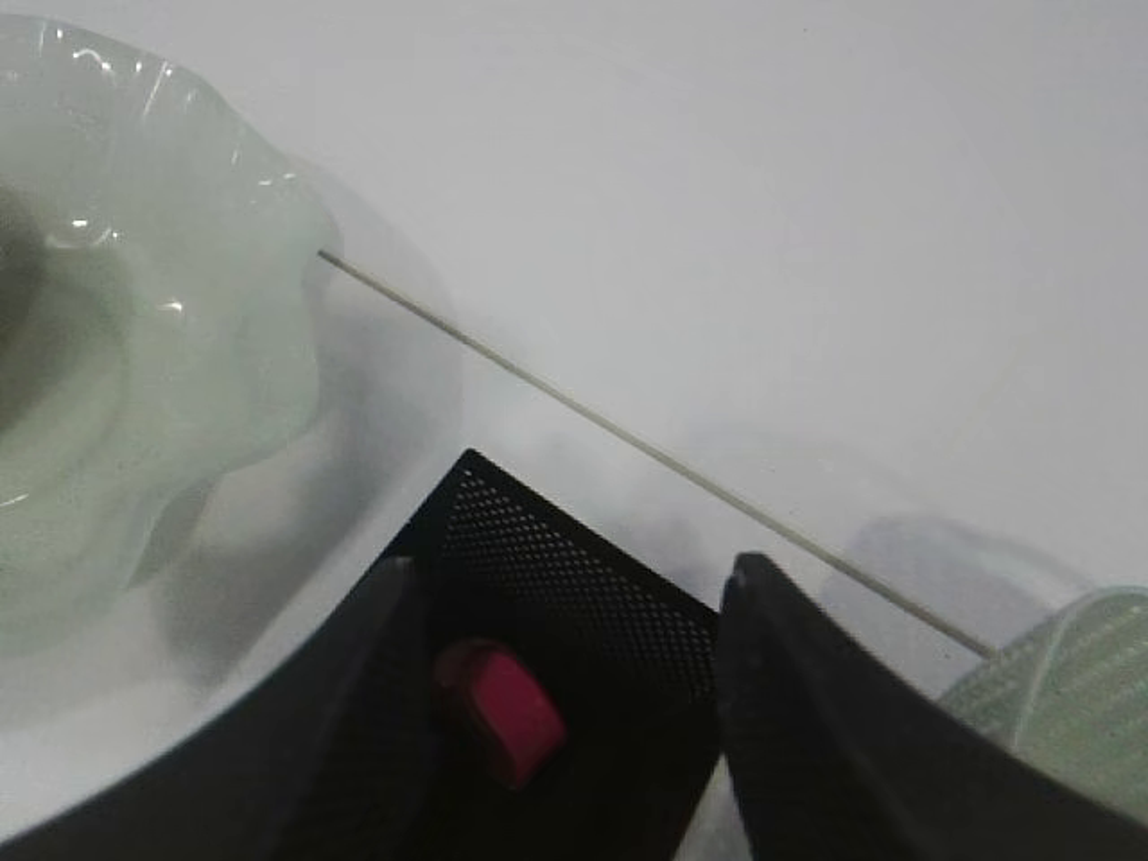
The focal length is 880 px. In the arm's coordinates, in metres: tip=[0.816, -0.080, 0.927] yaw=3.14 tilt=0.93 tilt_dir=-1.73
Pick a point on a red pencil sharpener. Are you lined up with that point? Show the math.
Red pencil sharpener: at (504, 713)
Going straight down, the gripper lands at: (469, 707)
Error right in the image ≈ 0.008 m
Error up in the image ≈ -0.002 m
Image right, in the arm's axes = (cos(yaw), sin(yaw)) = (cos(3.14), sin(3.14)) = (-1.000, 0.002)
Image up, in the arm's axes = (-sin(yaw), cos(yaw)) = (-0.002, -1.000)
Move = error right × image right + error up × image up = 0.008 × (-1.000, 0.002) + (-0.002) × (-0.002, -1.000) = (-0.008, 0.002) m
Target = tip + move = (0.816, -0.080) + (-0.008, 0.002) = (0.808, -0.078) m
Length of the move = √((-0.008)² + 0.002²) = 0.008 m
Lined up (within 0.02 m)? 0.008 < 0.02, so yes
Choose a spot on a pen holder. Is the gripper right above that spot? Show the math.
Pen holder: at (610, 619)
Going straight down, the gripper lands at: (469, 707)
Error right in the image ≈ 0.023 m
Error up in the image ≈ 0.011 m
Image right, in the arm's axes = (cos(yaw), sin(yaw)) = (cos(3.14), sin(3.14)) = (-1.000, 0.002)
Image up, in the arm's axes = (-sin(yaw), cos(yaw)) = (-0.002, -1.000)
Move = error right × image right + error up × image up = 0.023 × (-1.000, 0.002) + 0.011 × (-0.002, -1.000) = (-0.023, -0.011) m
Target = tip + move = (0.816, -0.080) + (-0.023, -0.011) = (0.793, -0.091) m
Length of the move = √((-0.023)² + (-0.011)²) = 0.025 m
Lined up (within 0.02 m)? 0.025 ≥ 0.02, so no
